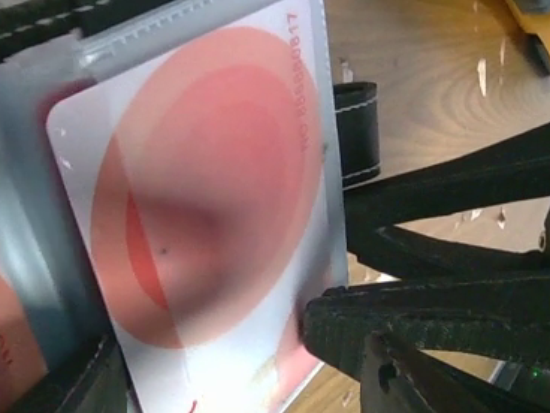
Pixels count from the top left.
### Which of the surface at <383, 309> or the surface at <177, 50> is the shorter distance from the camera? Use a full sentence.
Looking at the surface at <383, 309> and the surface at <177, 50>, what sits nearer the lens is the surface at <177, 50>.

### The surface at <328, 386> from the surface at <313, 332>, distance? Roughly is fine. Use a full sentence.
The surface at <328, 386> and the surface at <313, 332> sit about 7 centimeters from each other.

### What's the camera's distance to the surface at <496, 115>? Roughly is fine. Use a full sentence.
The distance between the lens and the surface at <496, 115> is 30 centimeters.

### For this image, determine the depth of the surface at <323, 83>. Roughly is fine. Use a full sentence.
From the viewpoint of this photo, the surface at <323, 83> is 11 centimeters away.

### Which of the surface at <511, 344> and the surface at <328, 386> is at the front, depth-wise? Use a full sentence.
Between the surface at <511, 344> and the surface at <328, 386>, the one that comes first in depth is the surface at <511, 344>.

